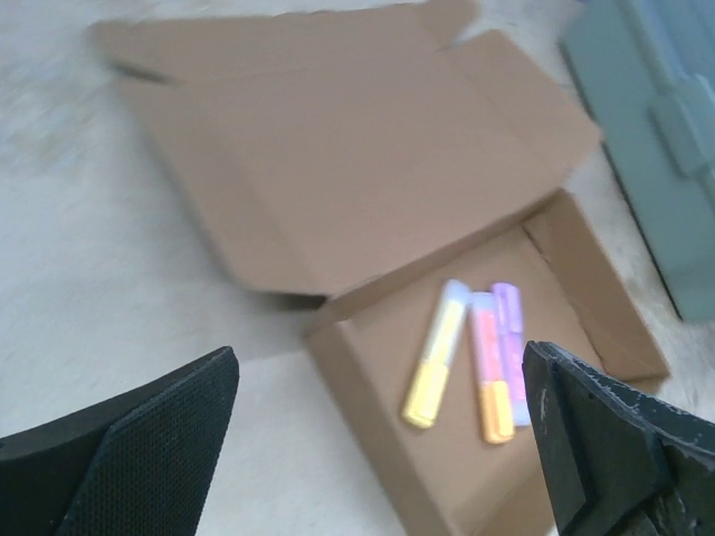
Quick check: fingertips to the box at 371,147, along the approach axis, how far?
22.1 centimeters
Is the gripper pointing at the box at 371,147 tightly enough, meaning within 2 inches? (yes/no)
no
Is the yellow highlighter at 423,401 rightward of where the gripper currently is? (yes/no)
yes
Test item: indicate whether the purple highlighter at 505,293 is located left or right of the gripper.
right
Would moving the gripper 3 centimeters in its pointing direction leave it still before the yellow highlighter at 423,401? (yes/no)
yes
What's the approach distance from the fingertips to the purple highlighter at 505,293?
17.4 centimeters
